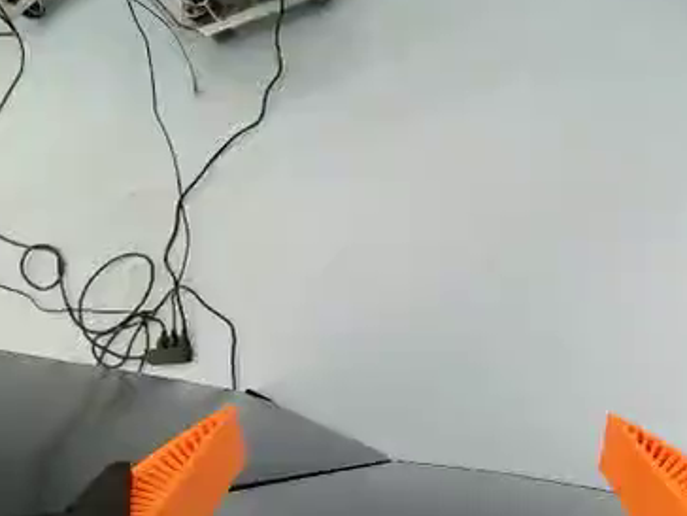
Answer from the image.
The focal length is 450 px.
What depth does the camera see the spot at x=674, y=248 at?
0.858 meters
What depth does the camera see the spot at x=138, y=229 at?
1.449 meters
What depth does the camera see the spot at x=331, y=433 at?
0.892 meters
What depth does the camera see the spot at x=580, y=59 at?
1.110 meters
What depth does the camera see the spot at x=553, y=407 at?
0.827 meters
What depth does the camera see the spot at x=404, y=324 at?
1.023 meters
